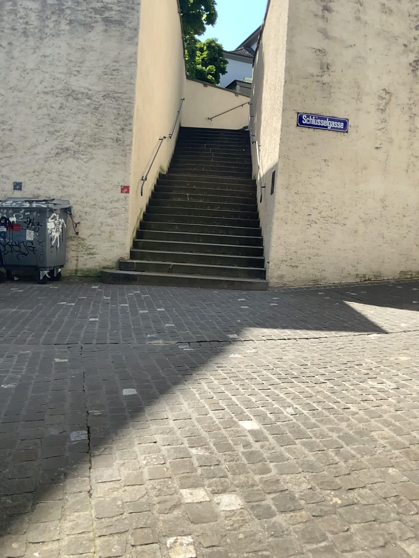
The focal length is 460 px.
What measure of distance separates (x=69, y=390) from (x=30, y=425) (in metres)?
0.51

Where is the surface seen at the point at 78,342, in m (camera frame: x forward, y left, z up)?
(4.01, 1.14, -0.56)

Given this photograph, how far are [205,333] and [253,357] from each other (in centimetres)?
93

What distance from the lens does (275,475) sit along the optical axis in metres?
1.91

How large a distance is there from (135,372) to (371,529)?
76.1 inches

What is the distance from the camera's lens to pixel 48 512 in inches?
62.6

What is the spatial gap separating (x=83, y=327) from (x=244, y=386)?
7.22 feet

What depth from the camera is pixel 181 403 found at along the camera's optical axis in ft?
8.66

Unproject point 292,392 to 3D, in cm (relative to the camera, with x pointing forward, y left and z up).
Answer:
(290, -51, -72)

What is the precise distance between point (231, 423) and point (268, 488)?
1.96ft

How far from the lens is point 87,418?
7.74ft

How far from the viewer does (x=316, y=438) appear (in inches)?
89.1

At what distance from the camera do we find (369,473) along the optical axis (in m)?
1.97

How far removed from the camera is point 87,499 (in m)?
1.67

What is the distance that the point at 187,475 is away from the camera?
187cm

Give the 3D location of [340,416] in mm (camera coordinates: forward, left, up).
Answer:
(2541, -713, -763)

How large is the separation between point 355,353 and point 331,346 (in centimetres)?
27

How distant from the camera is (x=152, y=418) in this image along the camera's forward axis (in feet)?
7.88
